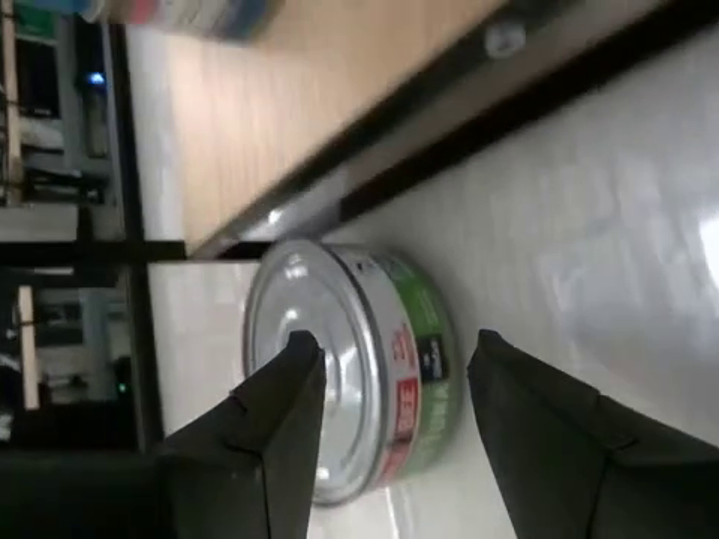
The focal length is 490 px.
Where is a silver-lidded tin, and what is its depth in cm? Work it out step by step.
Location: (343, 292)
Edges: (300, 242), (405, 474)
Span in the image = sqrt((405 - 300)^2 + (474 - 242)^2) = 255 px
Actual span ≈ 8.5 cm
Distance from the camera = focal length * actual span / span in the image = 490 * 8.5 / 255 = 16.3 cm
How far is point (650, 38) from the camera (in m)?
0.112
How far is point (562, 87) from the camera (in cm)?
12.9
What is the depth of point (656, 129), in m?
0.113
